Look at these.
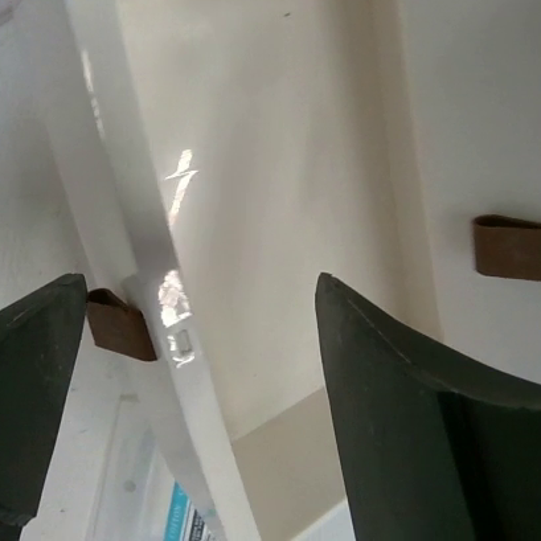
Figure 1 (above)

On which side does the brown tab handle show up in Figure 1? Left.
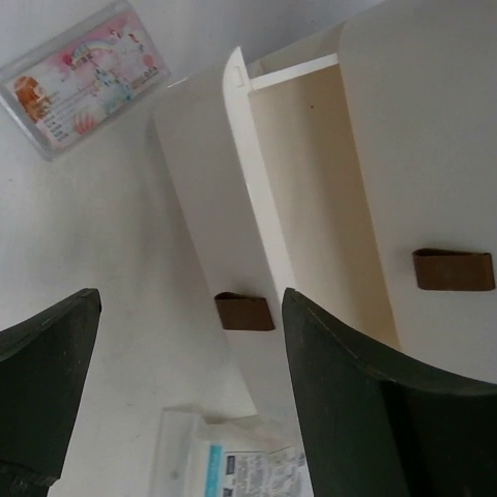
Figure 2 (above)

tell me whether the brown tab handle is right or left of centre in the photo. Right.
